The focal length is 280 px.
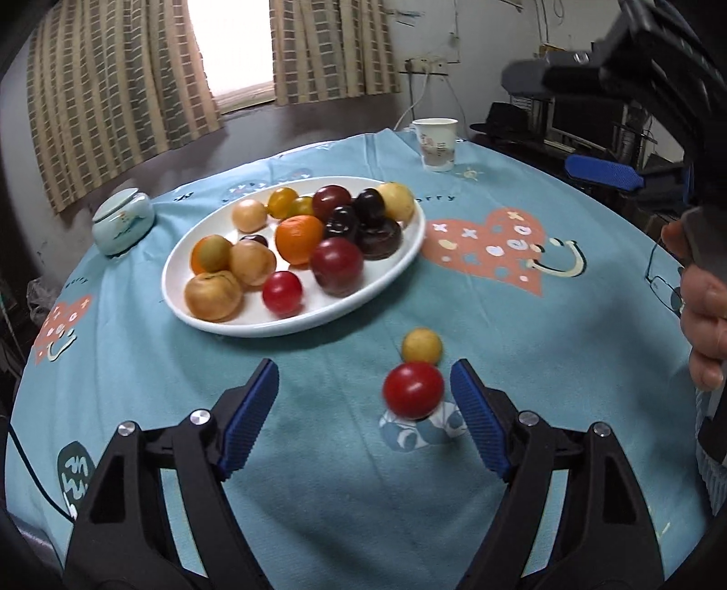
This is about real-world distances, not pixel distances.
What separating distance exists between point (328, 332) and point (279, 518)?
12.6cm

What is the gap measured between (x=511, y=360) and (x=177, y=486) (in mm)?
224

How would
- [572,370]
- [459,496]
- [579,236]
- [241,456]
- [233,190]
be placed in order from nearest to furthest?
1. [241,456]
2. [459,496]
3. [572,370]
4. [579,236]
5. [233,190]

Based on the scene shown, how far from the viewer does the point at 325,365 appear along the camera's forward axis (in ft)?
0.564

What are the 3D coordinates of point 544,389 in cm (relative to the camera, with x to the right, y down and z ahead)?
(11.2, 6.3, 13.8)

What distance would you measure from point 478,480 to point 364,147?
583 millimetres

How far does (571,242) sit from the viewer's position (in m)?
0.239

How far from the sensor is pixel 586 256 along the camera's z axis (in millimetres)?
221

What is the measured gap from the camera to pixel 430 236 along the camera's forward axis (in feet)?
0.901

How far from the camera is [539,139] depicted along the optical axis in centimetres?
89.2

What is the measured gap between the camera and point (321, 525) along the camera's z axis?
97 millimetres

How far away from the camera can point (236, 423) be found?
0.071 metres

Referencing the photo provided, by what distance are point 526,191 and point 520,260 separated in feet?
0.539

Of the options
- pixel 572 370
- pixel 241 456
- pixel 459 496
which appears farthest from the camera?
pixel 572 370

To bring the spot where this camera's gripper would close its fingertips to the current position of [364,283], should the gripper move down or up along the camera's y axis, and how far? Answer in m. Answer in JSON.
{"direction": "up", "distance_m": 0.038}

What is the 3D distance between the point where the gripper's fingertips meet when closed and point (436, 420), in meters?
0.057

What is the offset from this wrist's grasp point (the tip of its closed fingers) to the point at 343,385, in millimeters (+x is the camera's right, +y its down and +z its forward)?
(-12, 25, 30)

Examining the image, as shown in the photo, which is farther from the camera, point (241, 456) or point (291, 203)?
point (291, 203)

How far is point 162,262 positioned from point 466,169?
46.6 centimetres

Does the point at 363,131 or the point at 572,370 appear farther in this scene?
the point at 363,131

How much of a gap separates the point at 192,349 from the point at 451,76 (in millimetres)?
1401

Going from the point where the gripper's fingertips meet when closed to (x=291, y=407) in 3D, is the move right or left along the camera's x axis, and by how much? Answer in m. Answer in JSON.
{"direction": "left", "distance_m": 0.043}

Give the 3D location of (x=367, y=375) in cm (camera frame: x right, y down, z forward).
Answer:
(0.3, 5.4, 16.5)

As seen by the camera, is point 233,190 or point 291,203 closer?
point 291,203

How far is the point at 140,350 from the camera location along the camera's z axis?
0.185 metres

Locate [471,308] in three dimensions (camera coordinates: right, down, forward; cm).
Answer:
(8.0, 1.6, 19.6)

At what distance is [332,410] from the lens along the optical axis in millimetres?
149
